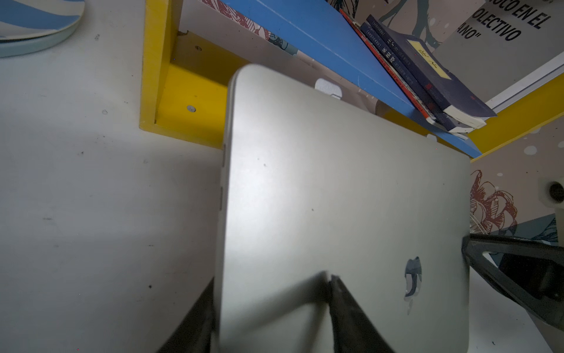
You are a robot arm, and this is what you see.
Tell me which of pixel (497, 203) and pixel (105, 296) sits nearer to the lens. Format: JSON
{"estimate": "pixel (105, 296)"}
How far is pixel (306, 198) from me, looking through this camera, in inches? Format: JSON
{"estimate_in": 3.4}
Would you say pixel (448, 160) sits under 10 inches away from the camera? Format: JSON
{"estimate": true}
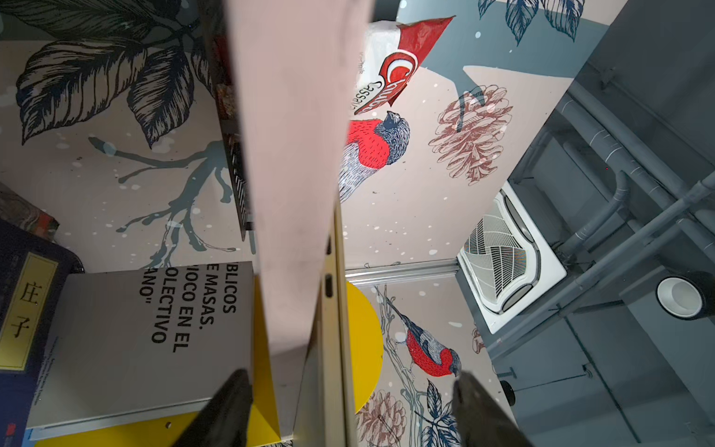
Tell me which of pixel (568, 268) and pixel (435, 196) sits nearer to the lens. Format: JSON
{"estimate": "pixel (435, 196)"}
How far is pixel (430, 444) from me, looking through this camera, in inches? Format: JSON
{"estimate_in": 28.7}
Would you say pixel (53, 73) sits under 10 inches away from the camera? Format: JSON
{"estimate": false}
